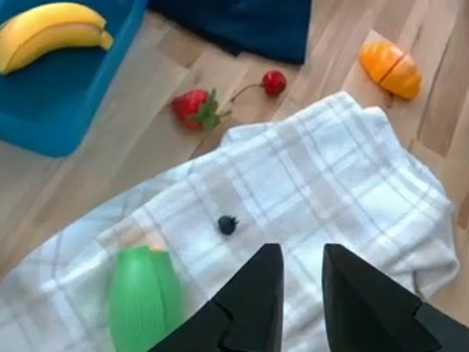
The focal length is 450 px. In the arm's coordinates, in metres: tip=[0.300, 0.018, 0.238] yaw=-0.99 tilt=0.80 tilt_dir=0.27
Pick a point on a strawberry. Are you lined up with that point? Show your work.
Strawberry: at (196, 106)
Spot straight below the gripper: (182, 342)
Offset right in the picture ~ -0.005 m, after correcting for the viewing angle (in raw pixels, the point is right of the landing spot)
Offset up in the picture ~ 0.183 m
Picture right, in the arm's axes = (cos(yaw), sin(yaw)) = (cos(-0.99), sin(-0.99)) = (0.549, -0.836)
Picture up, in the arm's axes = (-sin(yaw), cos(yaw)) = (0.836, 0.549)
Move = offset right * picture right + offset up * picture up = -0.005 * (0.549, -0.836) + 0.183 * (0.836, 0.549) = (0.150, 0.105) m
Goal = tip + move = (0.300, 0.018) + (0.150, 0.105) = (0.450, 0.123) m
Distance to move = sqrt(0.150**2 + 0.105**2) = 0.183 m
Lined up (within 0.02 m)? 0.183 >= 0.02, so no
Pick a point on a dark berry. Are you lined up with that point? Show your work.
Dark berry: at (227, 221)
Spot straight below the gripper: (182, 342)
Offset right in the picture ~ 0.023 m
Offset up in the picture ~ 0.084 m
Picture right, in the arm's axes = (cos(yaw), sin(yaw)) = (cos(-0.99), sin(-0.99)) = (0.549, -0.836)
Picture up, in the arm's axes = (-sin(yaw), cos(yaw)) = (0.836, 0.549)
Move = offset right * picture right + offset up * picture up = 0.023 * (0.549, -0.836) + 0.084 * (0.836, 0.549) = (0.083, 0.027) m
Goal = tip + move = (0.300, 0.018) + (0.083, 0.027) = (0.383, 0.045) m
Distance to move = sqrt(0.083**2 + 0.027**2) = 0.087 m
Lined up (within 0.02 m)? 0.087 >= 0.02, so no
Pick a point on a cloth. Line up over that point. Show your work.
Cloth: at (319, 182)
Spot straight below the gripper: (182, 342)
Offset right in the picture ~ 0.106 m
Offset up in the picture ~ 0.132 m
Picture right, in the arm's axes = (cos(yaw), sin(yaw)) = (cos(-0.99), sin(-0.99)) = (0.549, -0.836)
Picture up, in the arm's axes = (-sin(yaw), cos(yaw)) = (0.836, 0.549)
Move = offset right * picture right + offset up * picture up = 0.106 * (0.549, -0.836) + 0.132 * (0.836, 0.549) = (0.169, -0.016) m
Goal = tip + move = (0.300, 0.018) + (0.169, -0.016) = (0.469, 0.002) m
Distance to move = sqrt(0.169**2 + (-0.016)**2) = 0.170 m
Lined up before the move (within 0.02 m)? 0.170 >= 0.02, so no
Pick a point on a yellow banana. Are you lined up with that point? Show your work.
Yellow banana: at (57, 25)
Spot straight below the gripper: (182, 342)
Offset right in the picture ~ -0.119 m
Offset up in the picture ~ 0.227 m
Picture right, in the arm's axes = (cos(yaw), sin(yaw)) = (cos(-0.99), sin(-0.99)) = (0.549, -0.836)
Picture up, in the arm's axes = (-sin(yaw), cos(yaw)) = (0.836, 0.549)
Move = offset right * picture right + offset up * picture up = -0.119 * (0.549, -0.836) + 0.227 * (0.836, 0.549) = (0.124, 0.224) m
Goal = tip + move = (0.300, 0.018) + (0.124, 0.224) = (0.424, 0.242) m
Distance to move = sqrt(0.124**2 + 0.224**2) = 0.256 m
Lined up (within 0.02 m)? 0.256 >= 0.02, so no
